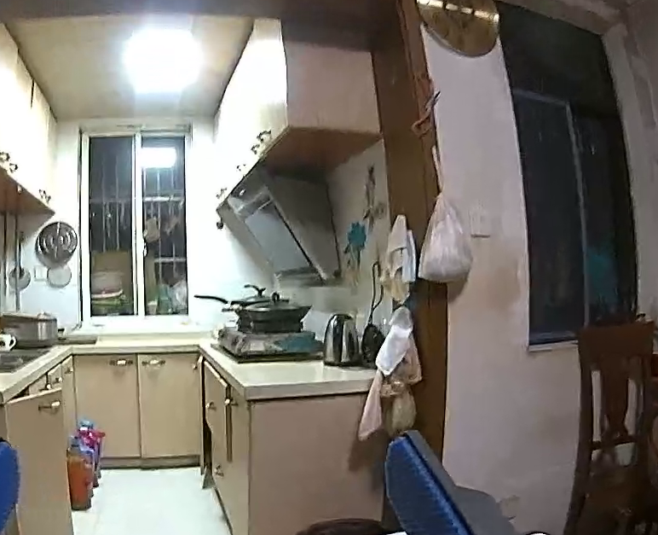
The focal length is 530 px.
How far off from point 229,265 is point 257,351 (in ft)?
4.52

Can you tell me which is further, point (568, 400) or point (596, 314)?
point (596, 314)

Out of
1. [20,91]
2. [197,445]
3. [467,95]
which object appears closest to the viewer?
[467,95]

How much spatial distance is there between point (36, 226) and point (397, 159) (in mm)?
2558

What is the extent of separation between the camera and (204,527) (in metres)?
2.19

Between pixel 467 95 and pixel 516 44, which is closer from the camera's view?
pixel 467 95

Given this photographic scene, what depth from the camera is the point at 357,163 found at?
7.197 feet

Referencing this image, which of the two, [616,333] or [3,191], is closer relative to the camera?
[616,333]

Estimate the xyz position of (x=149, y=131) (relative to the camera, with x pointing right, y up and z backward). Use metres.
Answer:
(-1.255, 0.992, -3.538)

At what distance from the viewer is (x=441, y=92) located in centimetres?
166.5

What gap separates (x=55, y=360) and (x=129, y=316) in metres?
1.10

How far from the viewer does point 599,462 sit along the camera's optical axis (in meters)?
1.80

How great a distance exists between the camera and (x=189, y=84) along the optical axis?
2972mm

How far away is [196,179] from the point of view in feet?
11.93

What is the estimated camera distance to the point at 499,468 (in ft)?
5.54

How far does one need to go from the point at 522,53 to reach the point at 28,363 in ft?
8.30

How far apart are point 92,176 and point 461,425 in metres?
2.97

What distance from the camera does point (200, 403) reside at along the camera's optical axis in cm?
302.6

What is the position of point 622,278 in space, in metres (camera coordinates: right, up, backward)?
(1.358, -0.032, -2.128)

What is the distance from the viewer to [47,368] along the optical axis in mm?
2133

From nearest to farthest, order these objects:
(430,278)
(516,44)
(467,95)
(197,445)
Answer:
(430,278) < (467,95) < (516,44) < (197,445)

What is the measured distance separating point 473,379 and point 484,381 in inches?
1.96

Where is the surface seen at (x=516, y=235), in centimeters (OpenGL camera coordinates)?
(65.3, 11.1, -173.8)
